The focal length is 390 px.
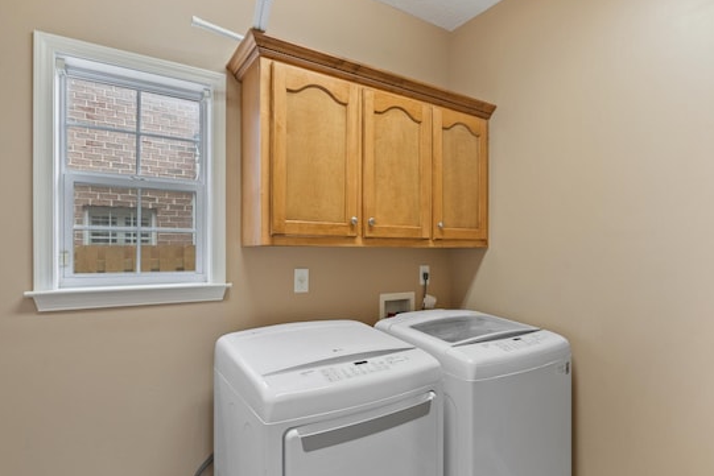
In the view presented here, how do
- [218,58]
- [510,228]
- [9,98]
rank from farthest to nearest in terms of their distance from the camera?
[510,228], [218,58], [9,98]

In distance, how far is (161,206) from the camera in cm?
174

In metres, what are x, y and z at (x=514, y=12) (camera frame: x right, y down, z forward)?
(0.84, -1.20, 2.08)

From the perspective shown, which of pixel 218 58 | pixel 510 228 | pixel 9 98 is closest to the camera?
pixel 9 98

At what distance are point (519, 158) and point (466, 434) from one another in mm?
1384

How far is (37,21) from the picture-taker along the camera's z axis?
57.3 inches

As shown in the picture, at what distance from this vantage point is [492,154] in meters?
2.20

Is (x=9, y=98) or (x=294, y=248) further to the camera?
(x=294, y=248)

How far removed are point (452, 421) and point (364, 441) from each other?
43 cm

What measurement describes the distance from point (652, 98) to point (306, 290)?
170 centimetres

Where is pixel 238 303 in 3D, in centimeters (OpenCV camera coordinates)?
(-53, 30, 179)

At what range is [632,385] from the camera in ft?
5.15

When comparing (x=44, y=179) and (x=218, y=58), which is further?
(x=218, y=58)

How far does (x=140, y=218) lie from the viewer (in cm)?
170

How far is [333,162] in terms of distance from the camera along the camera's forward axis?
1696 mm

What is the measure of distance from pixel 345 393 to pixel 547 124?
62.9 inches

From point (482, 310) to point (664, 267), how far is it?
936 mm

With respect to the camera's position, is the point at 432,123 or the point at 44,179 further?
the point at 432,123

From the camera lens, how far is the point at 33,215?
1432mm

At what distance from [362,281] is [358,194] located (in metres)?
0.57

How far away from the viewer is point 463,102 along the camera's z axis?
2.09m

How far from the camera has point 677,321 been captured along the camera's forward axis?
1.44 meters

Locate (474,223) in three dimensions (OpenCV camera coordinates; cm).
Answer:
(65, -8, 215)
